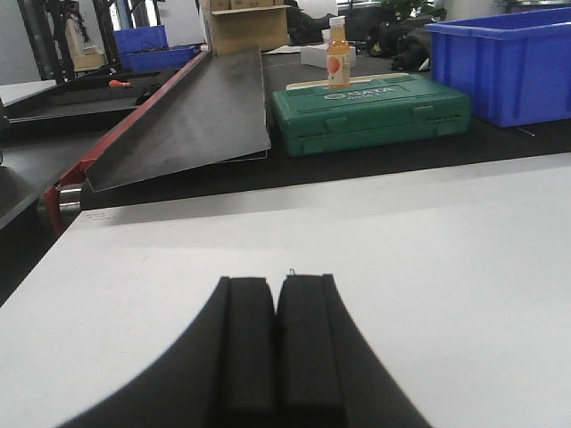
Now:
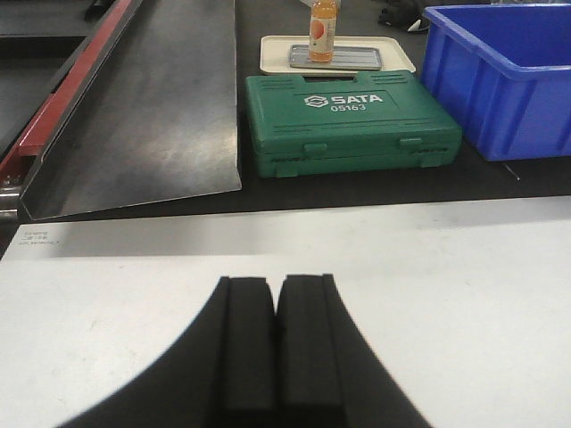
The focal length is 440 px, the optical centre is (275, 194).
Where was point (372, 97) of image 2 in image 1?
[385, 89]
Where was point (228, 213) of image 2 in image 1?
[263, 189]
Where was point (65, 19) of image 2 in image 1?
[119, 107]
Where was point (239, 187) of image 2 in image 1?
[268, 147]
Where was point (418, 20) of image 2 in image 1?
[427, 60]
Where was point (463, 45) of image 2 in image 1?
[459, 35]
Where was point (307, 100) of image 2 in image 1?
[326, 96]
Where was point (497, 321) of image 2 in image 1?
[526, 228]
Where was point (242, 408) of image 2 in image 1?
on the gripper
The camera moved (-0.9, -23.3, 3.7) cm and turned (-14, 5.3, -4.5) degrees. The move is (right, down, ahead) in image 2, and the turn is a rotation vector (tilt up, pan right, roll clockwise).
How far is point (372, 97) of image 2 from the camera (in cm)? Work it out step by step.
In image 1: (385, 89)
Lens distortion: small
Without the rotation = (385, 89) rotated by (14, -5.3, 4.5) degrees = (363, -22)
Parallax in y = -22 - 97 = -119 px
Pixels from centre = -22 - 194 = -216 px
Depth = (focal length * move down - pixels from centre * move ahead) / parallax = (440 * (-23.3) - (-216) * 3.7) / (-119) = (-10252 - (-799.2)) / (-119) = -9452.8 / (-119) = 79.4 cm
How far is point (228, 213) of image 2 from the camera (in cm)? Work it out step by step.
In image 1: (263, 189)
Lens distortion: small
Without the rotation = (263, 189) rotated by (14, -5.3, 4.5) degrees = (226, 76)
Parallax in y = 76 - 213 = -137 px
Pixels from centre = 76 - 194 = -118 px
Depth = (focal length * move down - pixels from centre * move ahead) / parallax = (440 * (-23.3) - (-118) * 3.7) / (-137) = (-10252 - (-436.6)) / (-137) = -9815.4 / (-137) = 71.6 cm
